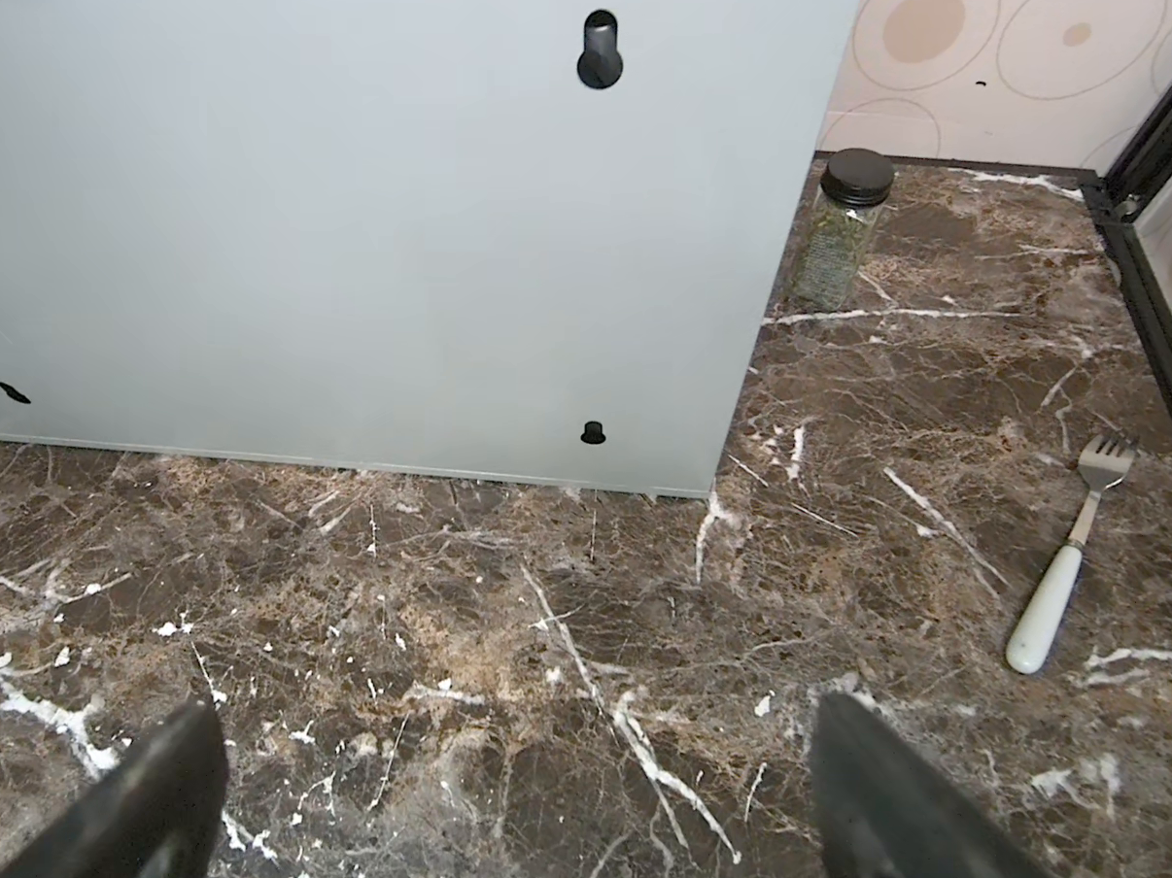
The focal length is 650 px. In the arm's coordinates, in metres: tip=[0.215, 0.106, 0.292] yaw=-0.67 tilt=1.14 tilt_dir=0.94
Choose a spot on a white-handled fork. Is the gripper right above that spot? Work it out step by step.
White-handled fork: pixel (1070, 563)
Spot straight below the gripper: (571, 858)
Offset right in the picture ≈ 0.288 m
Offset up in the picture ≈ 0.121 m
Picture right, in the arm's axes = (cos(yaw), sin(yaw)) = (cos(-0.67), sin(-0.67)) = (0.784, -0.621)
Picture up, in the arm's axes = (-sin(yaw), cos(yaw)) = (0.621, 0.784)
Move = offset right × picture right + offset up × picture up = 0.288 × (0.784, -0.621) + 0.121 × (0.621, 0.784) = (0.301, -0.084) m
Goal = tip + move = (0.215, 0.106) + (0.301, -0.084) = (0.516, 0.022) m
Length of the move = √(0.301² + (-0.084)²) = 0.313 m
Lined up (within 0.02 m)? 0.313 ≥ 0.02, so no
